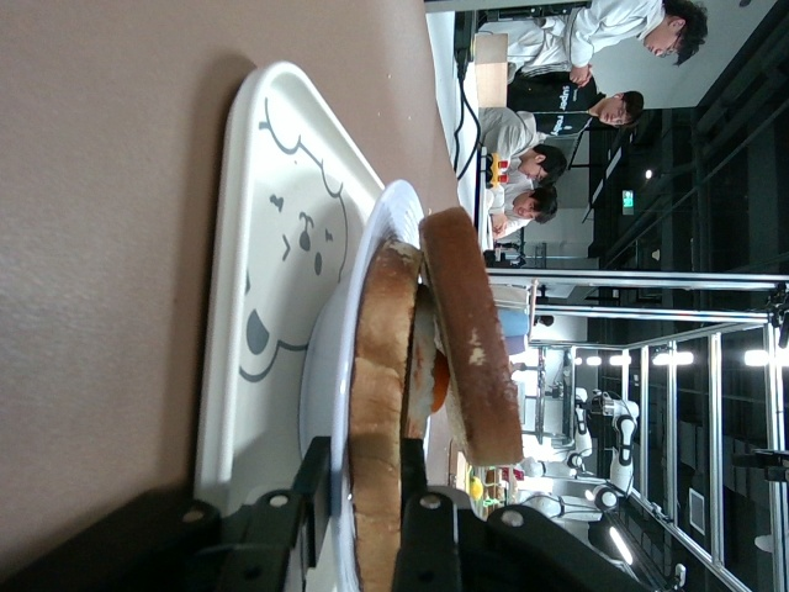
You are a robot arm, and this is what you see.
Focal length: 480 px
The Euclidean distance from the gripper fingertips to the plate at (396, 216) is 119mm.
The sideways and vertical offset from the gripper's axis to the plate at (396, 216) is 9mm to the right and 96mm up.
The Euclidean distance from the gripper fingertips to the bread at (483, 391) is 52mm.
